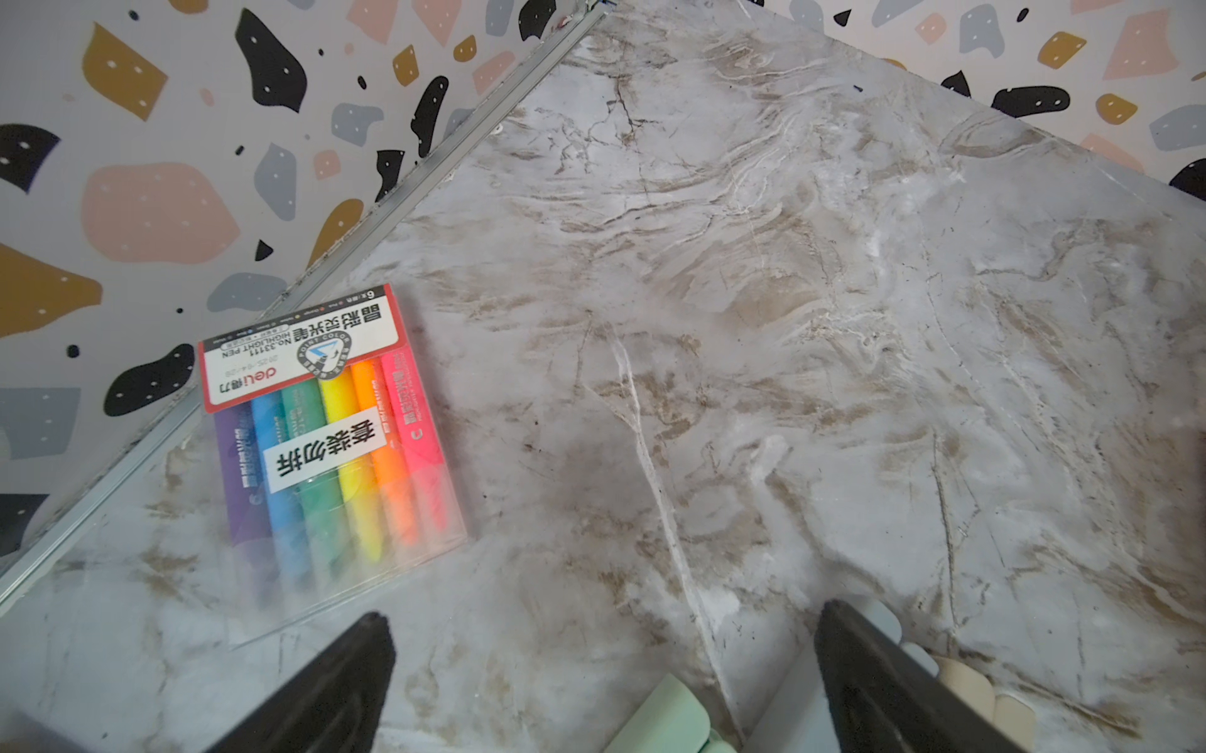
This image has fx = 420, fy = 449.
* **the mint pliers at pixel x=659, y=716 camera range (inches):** 6.1
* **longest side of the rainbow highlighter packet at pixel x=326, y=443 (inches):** 5.3
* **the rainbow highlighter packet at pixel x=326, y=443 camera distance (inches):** 7.6
